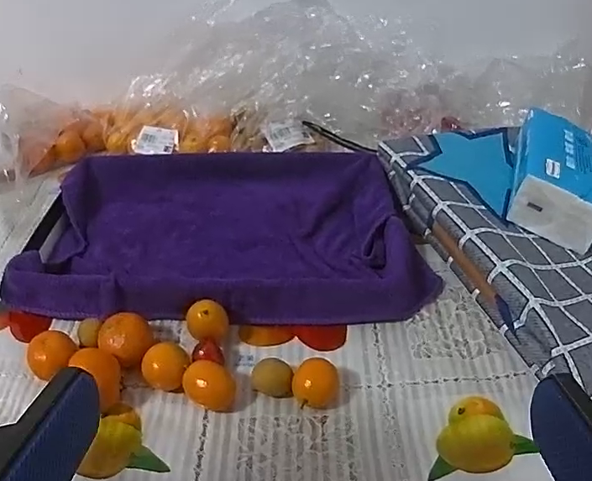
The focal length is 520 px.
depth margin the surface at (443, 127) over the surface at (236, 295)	20.8 centimetres
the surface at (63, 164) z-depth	61.9 centimetres
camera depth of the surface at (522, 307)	35.4 centimetres
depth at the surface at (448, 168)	50.2 centimetres
